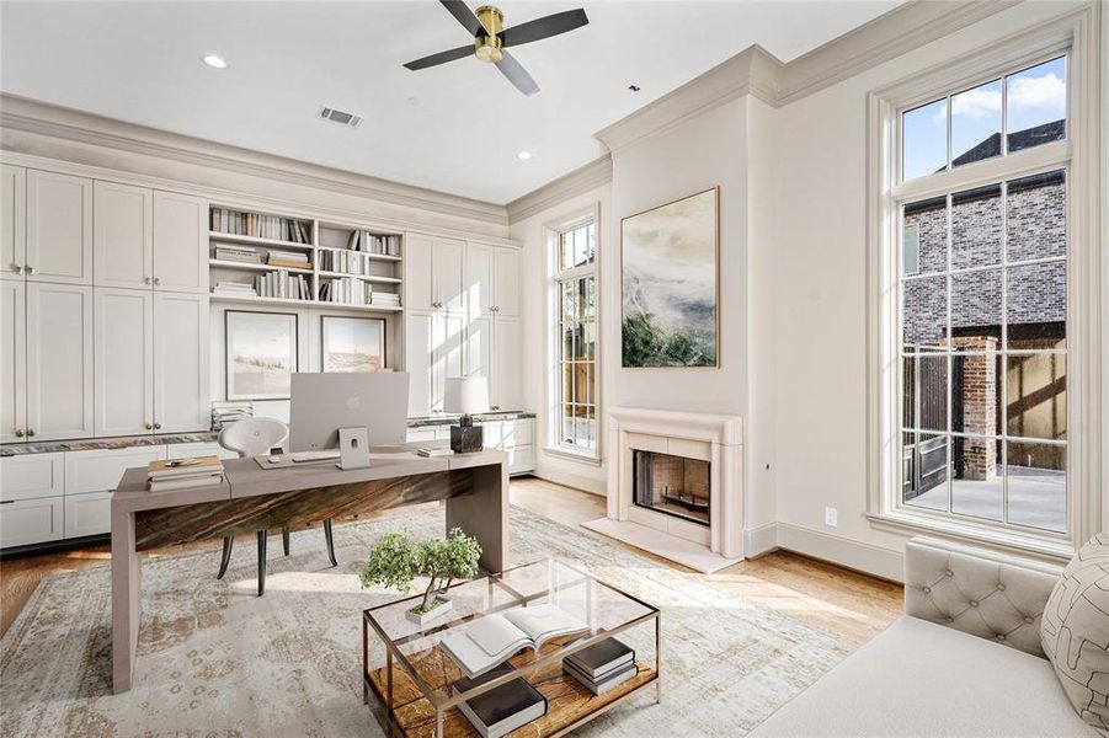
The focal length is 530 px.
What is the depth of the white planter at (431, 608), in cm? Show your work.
Edges: (406, 618), (450, 597)
Actual size ≈ 17.1 cm
Size in the image = sqrt((450 - 406)^2 + (618 - 597)^2) = 49 px
Depth = focal length * actual size / size in the image = 530 * 17.1 / 49 = 185.0 cm
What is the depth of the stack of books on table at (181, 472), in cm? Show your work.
Edges: (147, 477), (224, 468)
Actual size ≈ 32.1 cm
Size in the image = sqrt((224 - 147)^2 + (477 - 468)^2) = 78 px
Depth = focal length * actual size / size in the image = 530 * 32.1 / 78 = 218.1 cm
